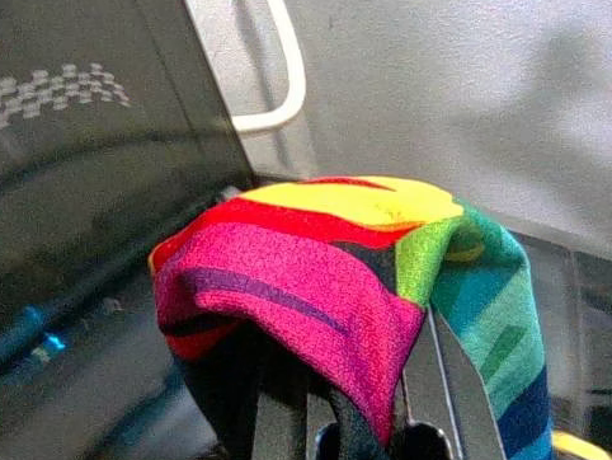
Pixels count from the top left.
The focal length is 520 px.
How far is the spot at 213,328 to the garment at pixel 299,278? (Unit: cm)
~1.7 centimetres.
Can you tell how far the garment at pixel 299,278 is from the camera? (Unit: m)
~0.076 metres.
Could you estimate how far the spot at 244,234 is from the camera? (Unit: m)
~0.083 metres.
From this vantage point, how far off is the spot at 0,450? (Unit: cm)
~32.7 centimetres.
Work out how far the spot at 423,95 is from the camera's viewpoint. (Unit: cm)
~71.7 centimetres.
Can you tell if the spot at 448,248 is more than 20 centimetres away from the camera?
No.
